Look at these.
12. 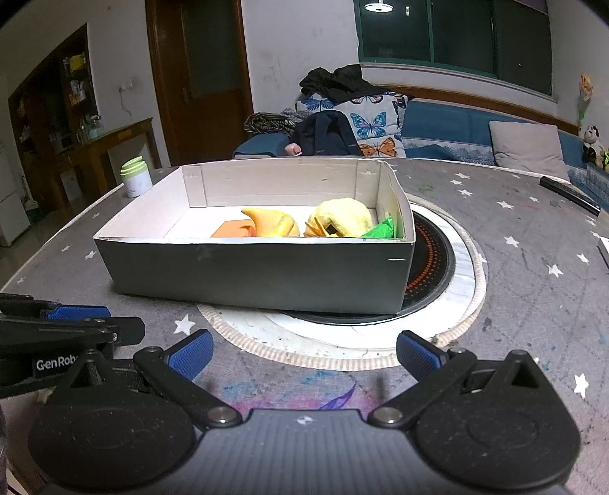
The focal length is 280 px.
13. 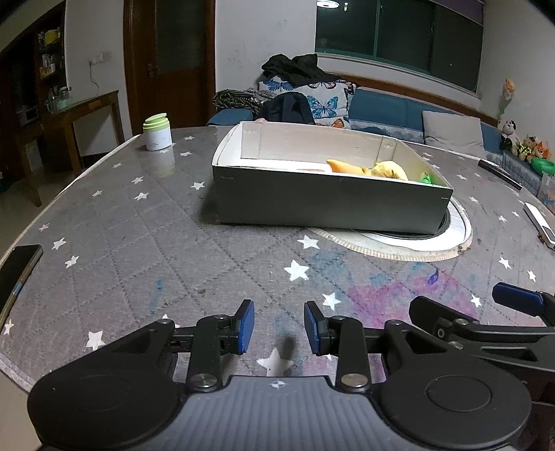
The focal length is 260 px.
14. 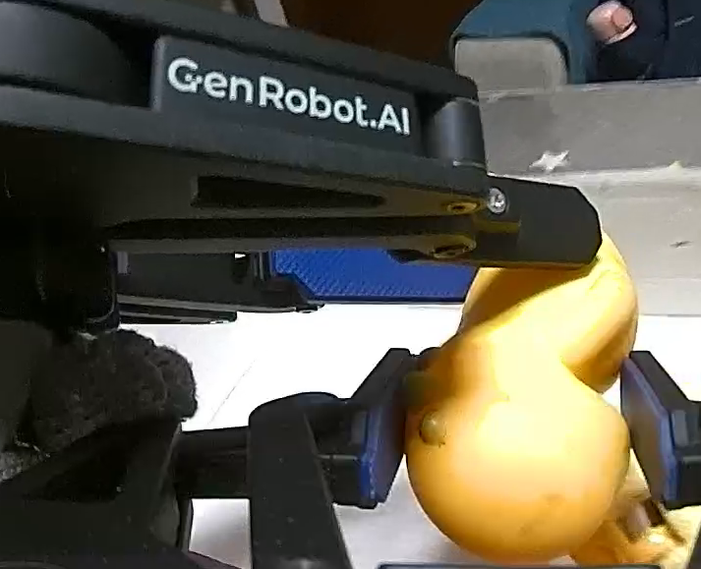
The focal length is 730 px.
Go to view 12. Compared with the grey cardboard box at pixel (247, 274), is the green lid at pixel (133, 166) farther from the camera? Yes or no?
yes

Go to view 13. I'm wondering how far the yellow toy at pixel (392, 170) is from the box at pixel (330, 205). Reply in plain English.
Taking depth into account, the box at pixel (330, 205) and the yellow toy at pixel (392, 170) are 0.117 meters apart.

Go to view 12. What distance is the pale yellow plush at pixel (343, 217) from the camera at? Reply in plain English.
The camera is separated from the pale yellow plush at pixel (343, 217) by 0.237 meters.

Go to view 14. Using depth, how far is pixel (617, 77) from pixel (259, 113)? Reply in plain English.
Measured point to point, pixel (617, 77) and pixel (259, 113) are 1.181 meters apart.

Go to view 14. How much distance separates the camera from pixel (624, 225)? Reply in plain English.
Pixel (624, 225) sits 0.270 meters from the camera.

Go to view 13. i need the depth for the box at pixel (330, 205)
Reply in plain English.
Measured from the camera, the box at pixel (330, 205) is 0.264 meters away.

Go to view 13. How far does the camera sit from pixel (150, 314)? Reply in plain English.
In camera coordinates, pixel (150, 314) has a depth of 0.189 meters.

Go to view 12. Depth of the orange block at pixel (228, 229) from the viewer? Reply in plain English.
The depth of the orange block at pixel (228, 229) is 0.286 meters.

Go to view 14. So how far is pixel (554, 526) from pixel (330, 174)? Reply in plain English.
A string stretched from pixel (554, 526) to pixel (330, 174) would measure 0.072 meters.

